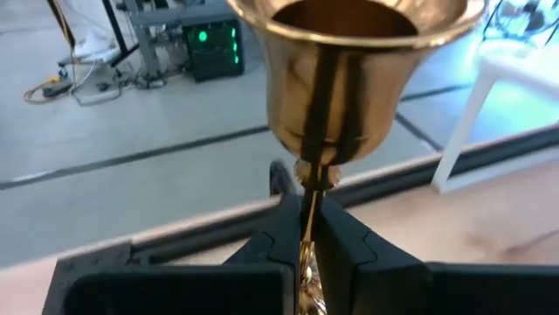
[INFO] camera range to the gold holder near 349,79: 0.2 ft
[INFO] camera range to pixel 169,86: 8.1 ft
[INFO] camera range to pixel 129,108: 7.2 ft
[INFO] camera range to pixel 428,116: 7.0 ft
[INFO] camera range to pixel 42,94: 7.7 ft
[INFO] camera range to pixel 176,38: 8.6 ft
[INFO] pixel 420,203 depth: 1.1 ft
